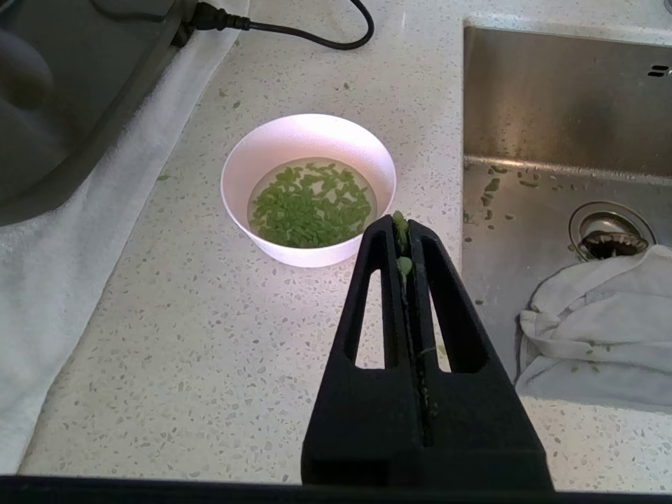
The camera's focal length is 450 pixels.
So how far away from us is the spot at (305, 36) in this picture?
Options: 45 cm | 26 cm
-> 45 cm
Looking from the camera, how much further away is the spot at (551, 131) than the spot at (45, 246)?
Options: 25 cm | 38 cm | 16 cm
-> 16 cm
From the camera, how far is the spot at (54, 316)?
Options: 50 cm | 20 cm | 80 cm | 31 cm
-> 31 cm
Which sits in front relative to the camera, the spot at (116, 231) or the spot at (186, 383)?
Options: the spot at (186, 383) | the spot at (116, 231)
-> the spot at (186, 383)
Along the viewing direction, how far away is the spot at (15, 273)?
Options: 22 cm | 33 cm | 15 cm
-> 33 cm
